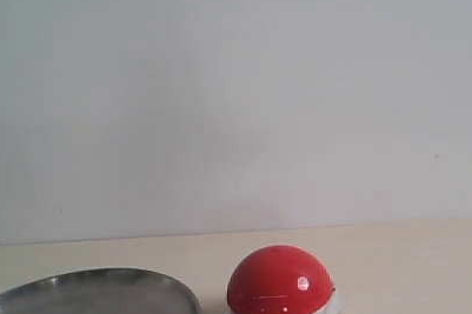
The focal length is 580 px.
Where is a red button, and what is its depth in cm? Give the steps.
Pixel: (280, 282)
Opposite edges: (228, 284), (332, 284)
Size in the image = 332 − 228 = 104 px
Physical size ≈ 8.7 cm
Distance = focal length × physical size / size in the image = 580 × 8.7 / 104 = 48.5 cm
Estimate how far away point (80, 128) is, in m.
0.684
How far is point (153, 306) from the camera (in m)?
0.563
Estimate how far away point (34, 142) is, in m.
0.699
